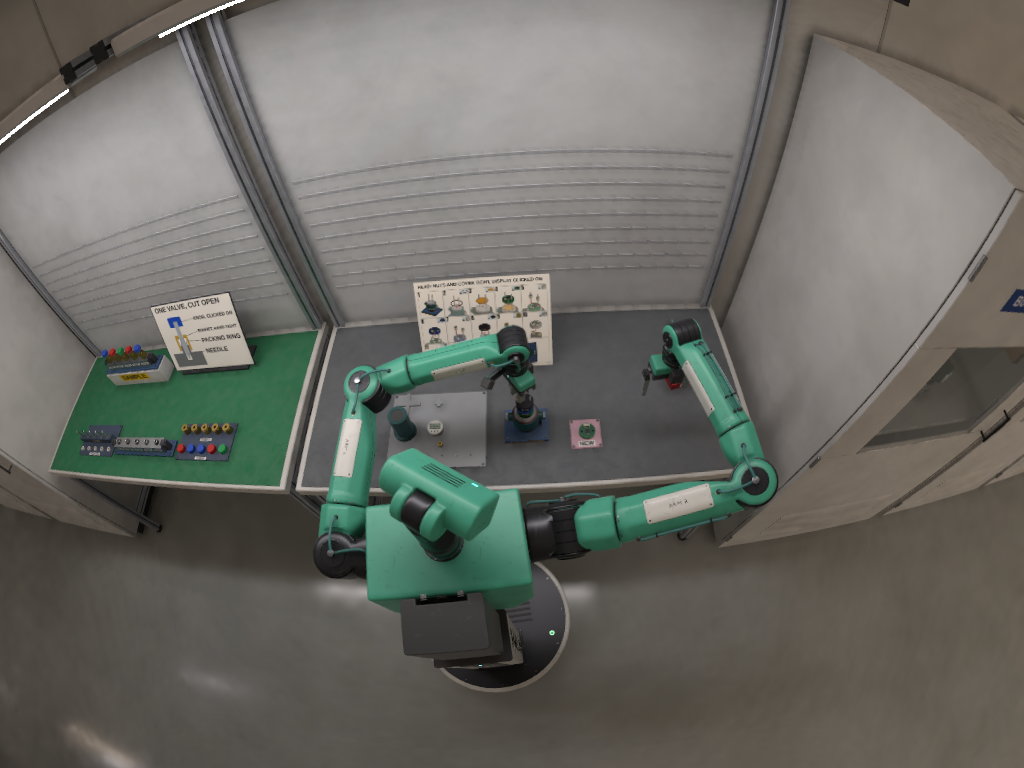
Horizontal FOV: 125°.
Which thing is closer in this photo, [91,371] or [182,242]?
[182,242]

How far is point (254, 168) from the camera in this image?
45.77 inches

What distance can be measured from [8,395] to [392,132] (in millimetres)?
2069

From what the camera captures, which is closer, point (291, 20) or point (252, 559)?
point (291, 20)

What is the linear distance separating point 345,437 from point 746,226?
139.1 cm

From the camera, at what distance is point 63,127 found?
830mm

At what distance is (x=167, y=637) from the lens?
1.751 meters

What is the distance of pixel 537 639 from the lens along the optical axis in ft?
5.091

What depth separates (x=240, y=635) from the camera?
1.791 m

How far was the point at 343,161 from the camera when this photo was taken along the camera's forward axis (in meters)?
1.146

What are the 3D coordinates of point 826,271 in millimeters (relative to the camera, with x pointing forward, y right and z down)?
(1016, 828, -296)

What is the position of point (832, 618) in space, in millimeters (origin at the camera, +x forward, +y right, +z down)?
(1658, 1517, 1110)

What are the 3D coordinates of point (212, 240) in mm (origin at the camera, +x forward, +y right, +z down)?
(1318, -1020, -489)

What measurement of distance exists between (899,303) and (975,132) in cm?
42.3

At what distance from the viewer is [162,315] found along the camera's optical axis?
1.464 meters

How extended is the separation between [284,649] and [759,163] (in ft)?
8.861

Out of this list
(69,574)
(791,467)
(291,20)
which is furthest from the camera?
(69,574)

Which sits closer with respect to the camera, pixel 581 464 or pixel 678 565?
pixel 581 464

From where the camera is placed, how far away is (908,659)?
56.77 inches

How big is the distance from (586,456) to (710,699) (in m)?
1.312

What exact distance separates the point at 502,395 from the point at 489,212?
564 millimetres

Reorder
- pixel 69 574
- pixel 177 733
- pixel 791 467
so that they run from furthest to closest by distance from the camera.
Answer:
pixel 69 574 → pixel 177 733 → pixel 791 467

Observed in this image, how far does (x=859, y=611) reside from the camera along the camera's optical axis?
164.7 cm
